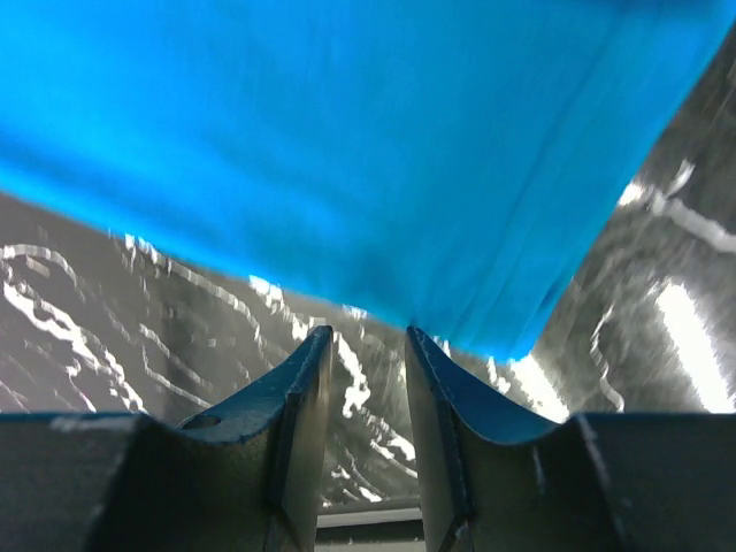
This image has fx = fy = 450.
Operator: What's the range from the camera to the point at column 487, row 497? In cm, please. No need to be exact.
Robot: 5 centimeters.
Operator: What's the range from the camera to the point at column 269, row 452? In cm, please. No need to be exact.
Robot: 6 centimeters.
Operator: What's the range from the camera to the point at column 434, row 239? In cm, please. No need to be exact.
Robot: 14 centimeters.
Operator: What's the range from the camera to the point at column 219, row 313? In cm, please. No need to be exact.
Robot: 19 centimeters.
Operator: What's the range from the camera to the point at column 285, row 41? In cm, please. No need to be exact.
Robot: 11 centimeters.
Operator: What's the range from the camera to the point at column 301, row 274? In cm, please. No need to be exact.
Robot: 16 centimeters.
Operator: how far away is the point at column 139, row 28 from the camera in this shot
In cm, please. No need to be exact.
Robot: 12 centimeters.
